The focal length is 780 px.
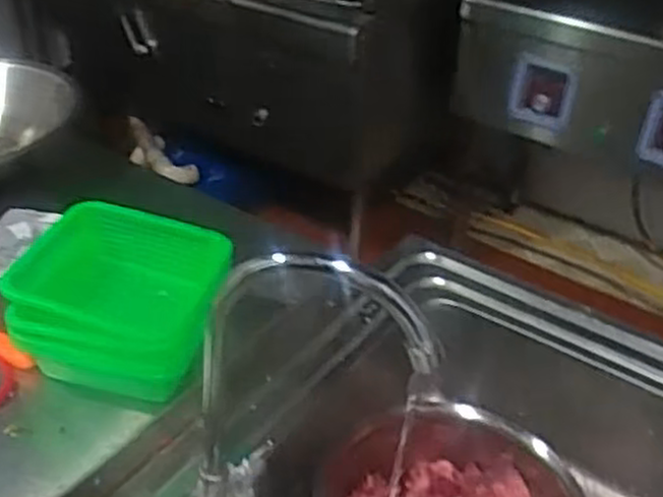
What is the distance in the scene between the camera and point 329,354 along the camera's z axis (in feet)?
2.93

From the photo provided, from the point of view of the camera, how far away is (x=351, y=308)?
94.9 centimetres

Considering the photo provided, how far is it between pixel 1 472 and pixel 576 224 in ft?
6.83

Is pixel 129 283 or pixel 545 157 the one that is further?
pixel 545 157

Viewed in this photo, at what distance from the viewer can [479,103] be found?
207.7cm

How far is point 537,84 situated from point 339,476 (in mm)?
1352

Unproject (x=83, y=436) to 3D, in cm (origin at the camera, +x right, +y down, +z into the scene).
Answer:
(-22.9, 17.4, 70.4)

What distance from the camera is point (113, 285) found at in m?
0.81

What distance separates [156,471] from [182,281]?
194 millimetres

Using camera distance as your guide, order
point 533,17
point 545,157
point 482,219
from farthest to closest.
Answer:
1. point 482,219
2. point 545,157
3. point 533,17

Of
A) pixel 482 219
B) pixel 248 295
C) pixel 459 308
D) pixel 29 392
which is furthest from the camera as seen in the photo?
pixel 482 219

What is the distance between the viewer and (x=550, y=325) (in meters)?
0.98

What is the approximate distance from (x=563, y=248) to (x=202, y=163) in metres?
1.14

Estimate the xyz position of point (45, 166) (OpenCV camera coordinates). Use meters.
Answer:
(-0.412, -0.119, 1.092)

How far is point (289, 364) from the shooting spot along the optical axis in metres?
0.87

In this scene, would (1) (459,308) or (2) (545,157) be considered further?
(2) (545,157)

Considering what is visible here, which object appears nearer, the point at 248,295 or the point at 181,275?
the point at 181,275

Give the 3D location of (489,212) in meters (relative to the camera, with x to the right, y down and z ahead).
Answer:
(0.512, -0.116, 2.610)

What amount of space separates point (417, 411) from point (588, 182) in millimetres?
1470

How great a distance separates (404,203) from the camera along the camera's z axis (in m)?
2.67

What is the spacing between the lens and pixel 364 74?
198.6 cm

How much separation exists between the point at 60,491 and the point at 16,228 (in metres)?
0.42

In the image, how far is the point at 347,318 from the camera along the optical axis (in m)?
0.93
